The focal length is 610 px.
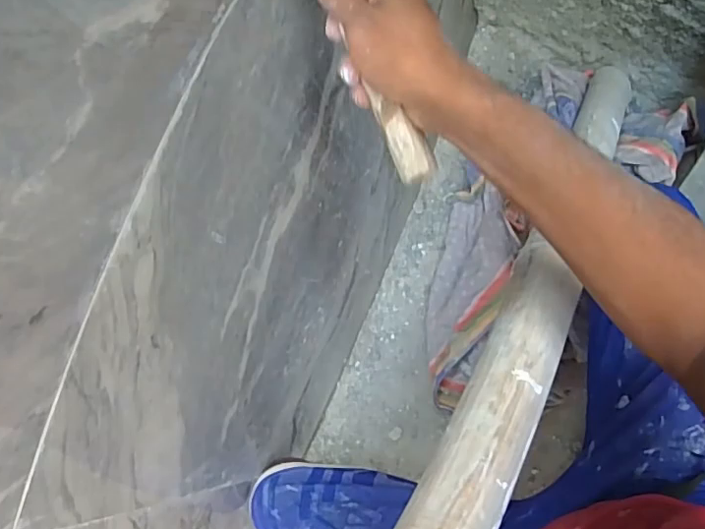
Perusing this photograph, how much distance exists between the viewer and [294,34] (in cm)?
44.4

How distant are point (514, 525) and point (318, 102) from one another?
449mm

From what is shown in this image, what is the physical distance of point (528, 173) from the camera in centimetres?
34.4

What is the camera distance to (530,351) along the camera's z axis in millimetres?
429

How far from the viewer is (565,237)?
1.149 feet

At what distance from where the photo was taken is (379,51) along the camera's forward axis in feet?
1.14

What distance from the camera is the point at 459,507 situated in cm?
33.2

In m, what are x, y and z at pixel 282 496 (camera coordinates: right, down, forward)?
(-0.083, 0.284, 0.700)

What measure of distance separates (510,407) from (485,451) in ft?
0.14

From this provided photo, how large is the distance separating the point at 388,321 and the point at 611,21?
0.57 m

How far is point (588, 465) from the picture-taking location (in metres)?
0.56

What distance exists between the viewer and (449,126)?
1.162ft

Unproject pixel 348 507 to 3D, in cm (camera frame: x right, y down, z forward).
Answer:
(-0.1, 28.6, 67.3)

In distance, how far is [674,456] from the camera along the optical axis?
1.664 feet

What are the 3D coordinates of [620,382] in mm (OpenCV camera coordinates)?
(278, 113, 568)
